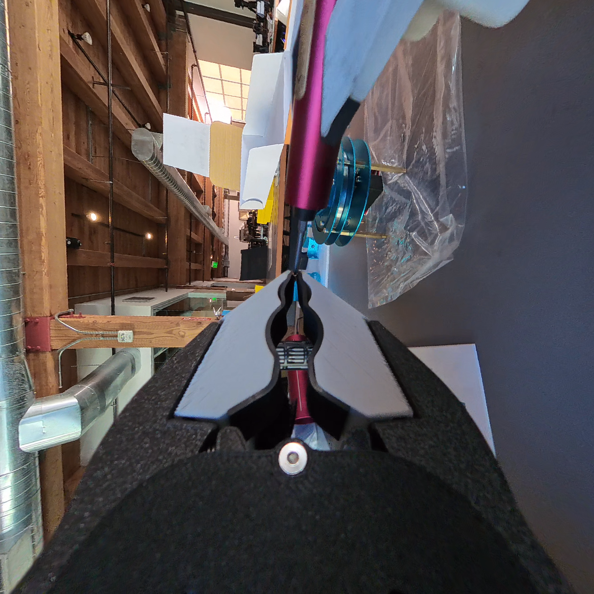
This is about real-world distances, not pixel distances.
| distance from the spot at <344, 34> to the spot at <225, 407> | 10.7 cm. |
| true distance the spot at <31, 58> to the spot at <509, 474> | 383.0 cm. |
| d(the spot at <305, 408>, the spot at <56, 229>) | 318.1 cm. |
| viewer distance to the spot at <56, 229> | 244.2 cm. |
| deeper object, the spot at <225, 407> vs the spot at <509, 474> | The spot at <509, 474>. |
| the spot at <31, 58> z-depth | 216.0 cm. |
